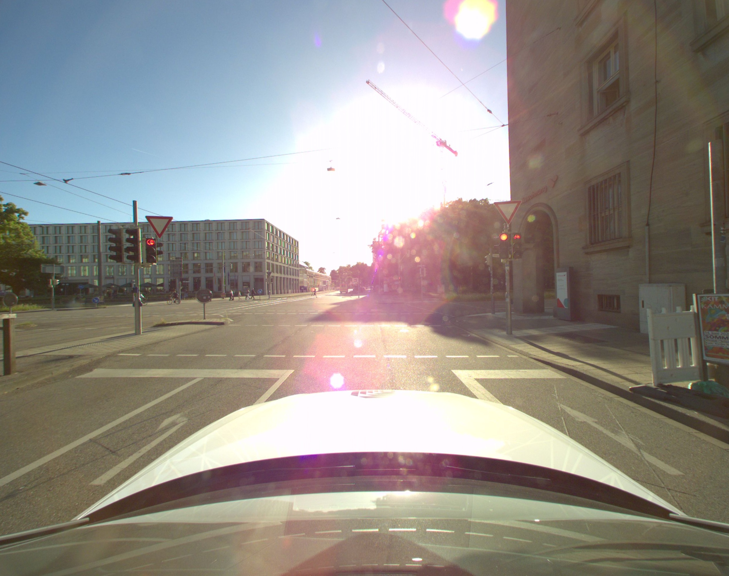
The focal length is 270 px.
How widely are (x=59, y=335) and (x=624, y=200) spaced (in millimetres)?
19246

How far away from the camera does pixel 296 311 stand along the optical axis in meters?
18.0

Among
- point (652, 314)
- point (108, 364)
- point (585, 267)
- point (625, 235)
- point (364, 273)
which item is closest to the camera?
point (652, 314)

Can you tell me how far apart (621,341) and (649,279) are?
7.33ft

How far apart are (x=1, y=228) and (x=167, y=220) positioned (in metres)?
55.0

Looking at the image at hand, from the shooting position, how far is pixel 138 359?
6139 mm

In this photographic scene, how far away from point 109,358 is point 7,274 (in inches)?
2003

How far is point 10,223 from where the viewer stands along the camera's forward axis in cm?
3891

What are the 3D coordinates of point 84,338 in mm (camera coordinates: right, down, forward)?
(-9511, 1709, 9104)

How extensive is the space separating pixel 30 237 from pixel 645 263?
63.2 m

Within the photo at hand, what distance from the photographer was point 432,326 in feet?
36.0

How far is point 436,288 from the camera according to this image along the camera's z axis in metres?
48.7

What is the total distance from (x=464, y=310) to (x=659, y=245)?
1100cm

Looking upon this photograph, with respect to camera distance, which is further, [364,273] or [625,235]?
[364,273]

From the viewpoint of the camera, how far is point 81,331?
10928mm

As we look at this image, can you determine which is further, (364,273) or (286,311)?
(364,273)

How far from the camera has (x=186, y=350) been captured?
6.98 meters

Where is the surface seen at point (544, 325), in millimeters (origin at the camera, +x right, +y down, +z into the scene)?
(5980, 1331, 9330)

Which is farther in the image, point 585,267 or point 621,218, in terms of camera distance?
point 585,267

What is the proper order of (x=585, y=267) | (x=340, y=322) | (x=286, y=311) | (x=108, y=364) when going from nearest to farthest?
(x=108, y=364)
(x=585, y=267)
(x=340, y=322)
(x=286, y=311)

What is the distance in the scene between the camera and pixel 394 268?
46.6m

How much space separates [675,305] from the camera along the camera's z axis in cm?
368

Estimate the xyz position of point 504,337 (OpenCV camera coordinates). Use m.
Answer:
(4.10, 1.51, 8.26)
